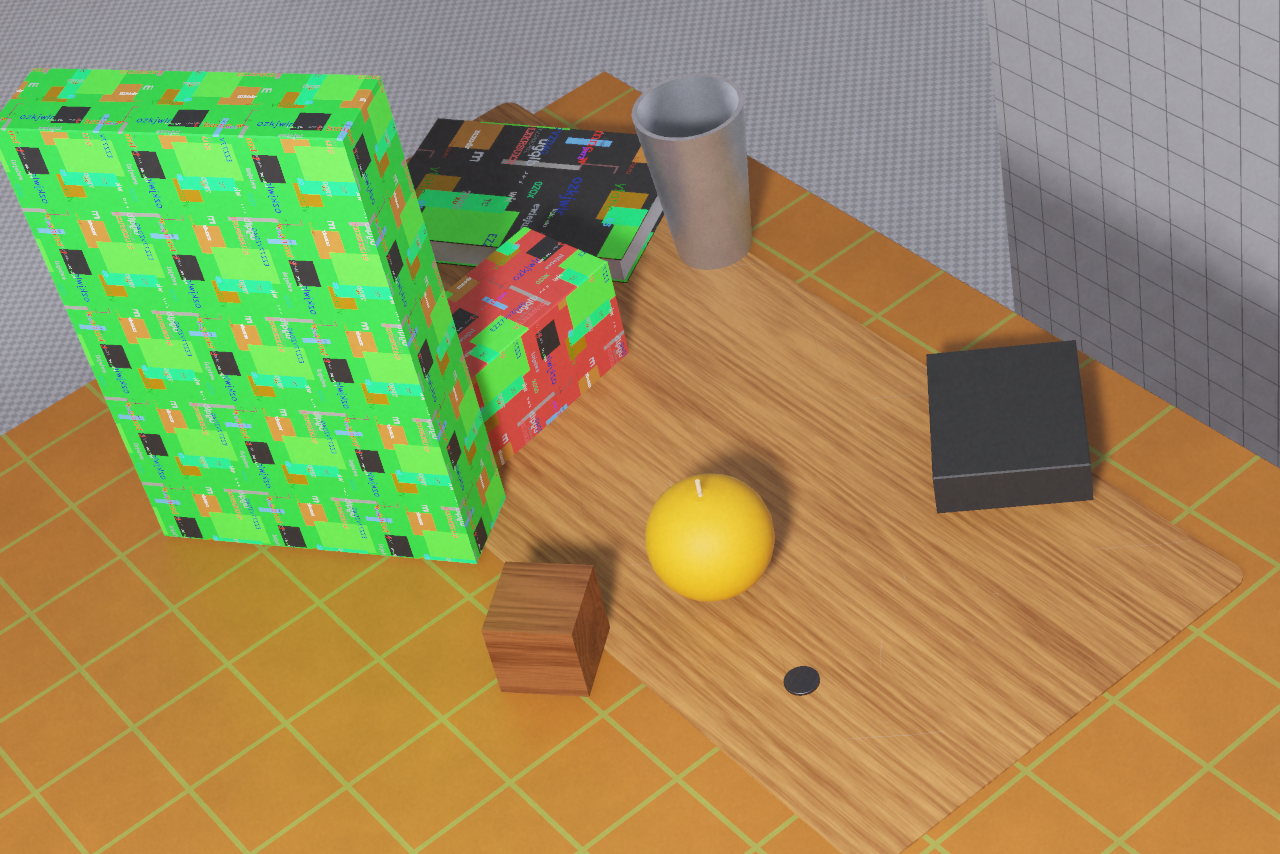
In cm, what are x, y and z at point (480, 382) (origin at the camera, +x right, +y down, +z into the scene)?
(-8.8, -2.5, 133.8)

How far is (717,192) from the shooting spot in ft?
4.696

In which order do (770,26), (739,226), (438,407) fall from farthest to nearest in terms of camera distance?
(770,26) → (739,226) → (438,407)

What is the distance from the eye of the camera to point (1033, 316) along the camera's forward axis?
2083 mm

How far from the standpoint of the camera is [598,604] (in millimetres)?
1252

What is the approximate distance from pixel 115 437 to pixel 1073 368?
22.45 inches

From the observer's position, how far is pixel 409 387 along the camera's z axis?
1.240 meters

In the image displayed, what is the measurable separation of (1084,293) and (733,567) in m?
0.848

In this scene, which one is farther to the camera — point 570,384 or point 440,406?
point 570,384

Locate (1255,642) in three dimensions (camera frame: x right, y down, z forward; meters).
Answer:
(0.302, 0.106, 1.193)

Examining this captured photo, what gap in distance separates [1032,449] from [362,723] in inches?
14.88

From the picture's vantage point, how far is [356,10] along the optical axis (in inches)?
136.31

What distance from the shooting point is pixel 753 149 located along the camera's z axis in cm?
305.6

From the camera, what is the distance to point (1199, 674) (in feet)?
3.886

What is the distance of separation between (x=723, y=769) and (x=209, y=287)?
1.161 ft

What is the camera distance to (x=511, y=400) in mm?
1364

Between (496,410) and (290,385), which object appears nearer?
(290,385)
